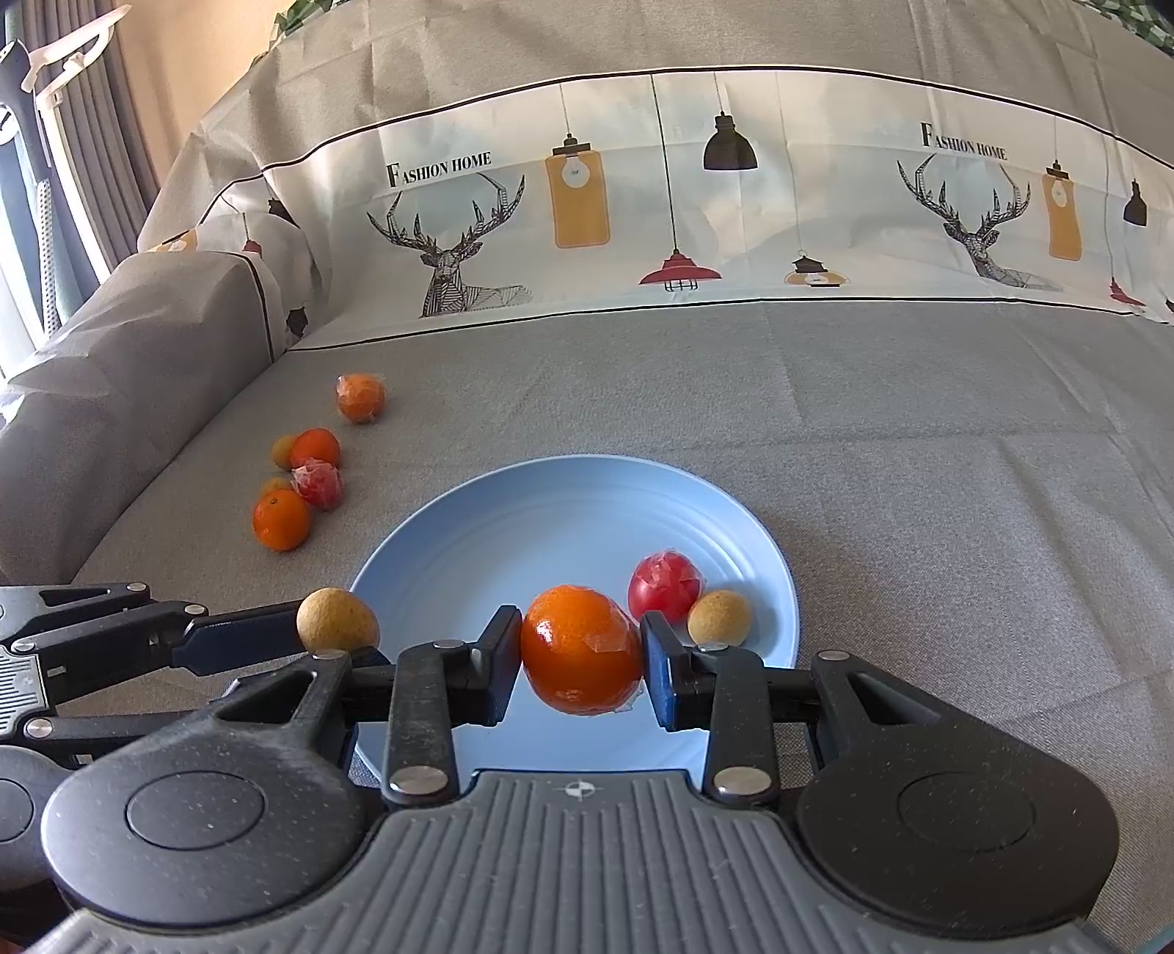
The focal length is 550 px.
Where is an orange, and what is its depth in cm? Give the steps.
Pixel: (580, 643)
Edge pixels: (581, 587), (581, 714)
Size in the image = 714 - 587 = 127 px
Real size ≈ 3.2 cm
Depth = focal length × real size / size in the image = 550 × 3.2 / 127 = 13.9 cm
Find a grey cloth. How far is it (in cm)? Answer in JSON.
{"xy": [960, 481], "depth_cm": 26.2}
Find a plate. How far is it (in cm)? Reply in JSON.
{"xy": [527, 528], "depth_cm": 28.4}
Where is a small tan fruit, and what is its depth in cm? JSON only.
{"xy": [332, 617], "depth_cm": 15.5}
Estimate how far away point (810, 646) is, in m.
0.211
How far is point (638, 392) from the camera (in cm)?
37.4
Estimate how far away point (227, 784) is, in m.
0.047
